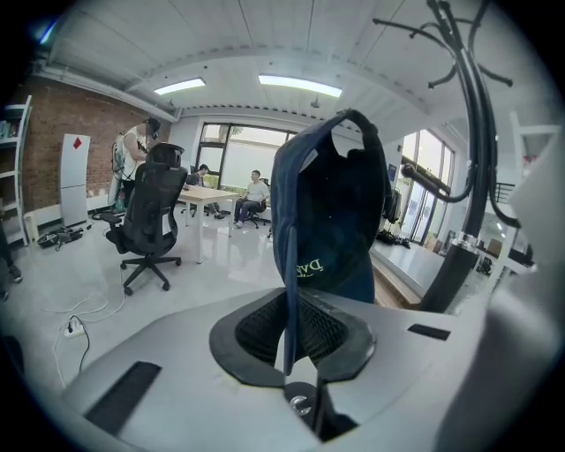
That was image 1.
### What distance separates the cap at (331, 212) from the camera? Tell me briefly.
The depth at the cap at (331, 212) is 0.143m.

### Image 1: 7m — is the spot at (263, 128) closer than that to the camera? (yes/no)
Yes.

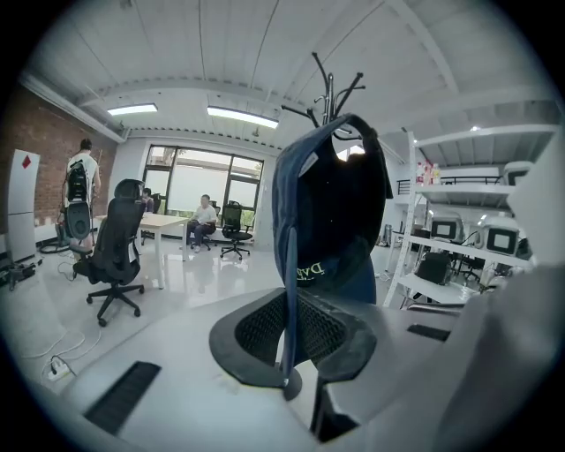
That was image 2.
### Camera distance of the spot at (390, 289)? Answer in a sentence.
In this image, the depth of the spot at (390, 289) is roughly 0.871m.

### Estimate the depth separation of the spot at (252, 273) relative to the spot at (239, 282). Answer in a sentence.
The depth gap between the spot at (239, 282) and the farther spot at (252, 273) is 0.327m.

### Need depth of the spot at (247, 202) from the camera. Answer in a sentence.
The distance between the lens and the spot at (247, 202) is 3.735m.

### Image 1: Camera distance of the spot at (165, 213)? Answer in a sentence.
The picture puts the spot at (165, 213) at a depth of 0.781m.

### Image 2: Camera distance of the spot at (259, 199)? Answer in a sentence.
The picture puts the spot at (259, 199) at a depth of 3.564m.

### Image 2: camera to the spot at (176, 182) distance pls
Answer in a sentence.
The spot at (176, 182) has a depth from the camera of 2.956m.

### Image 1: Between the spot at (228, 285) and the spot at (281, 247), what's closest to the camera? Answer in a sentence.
The spot at (228, 285) and the spot at (281, 247) differ in depth, and the closer of them is the spot at (281, 247).

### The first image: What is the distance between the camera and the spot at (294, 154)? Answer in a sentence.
The distance from the camera to the spot at (294, 154) is 0.100m.

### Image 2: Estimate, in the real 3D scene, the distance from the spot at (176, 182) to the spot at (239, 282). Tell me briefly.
Straight-line distance, the spot at (176, 182) to the spot at (239, 282): 3.306m.

